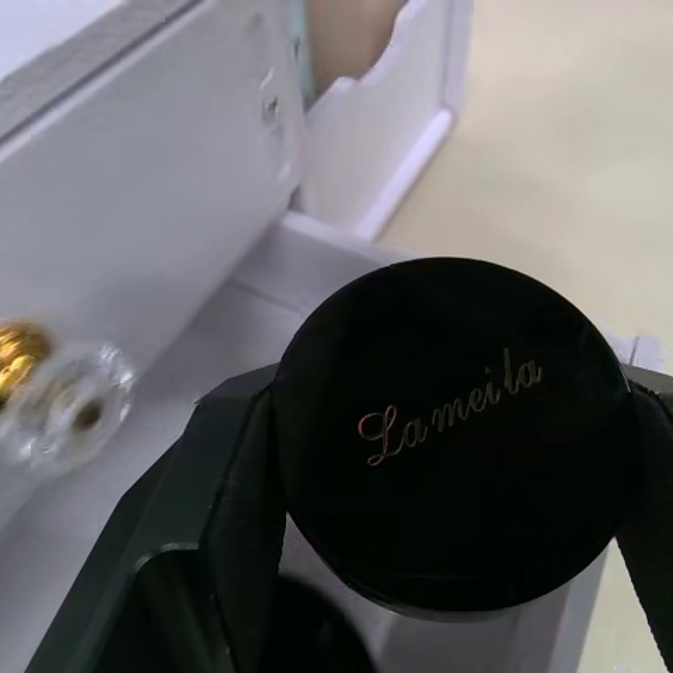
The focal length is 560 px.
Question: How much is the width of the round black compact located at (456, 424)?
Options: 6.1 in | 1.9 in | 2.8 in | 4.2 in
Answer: 1.9 in

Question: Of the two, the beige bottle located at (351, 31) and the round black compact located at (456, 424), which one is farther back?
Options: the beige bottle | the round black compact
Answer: the beige bottle

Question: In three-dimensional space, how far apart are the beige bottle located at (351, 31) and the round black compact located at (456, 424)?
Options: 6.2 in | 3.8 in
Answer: 6.2 in

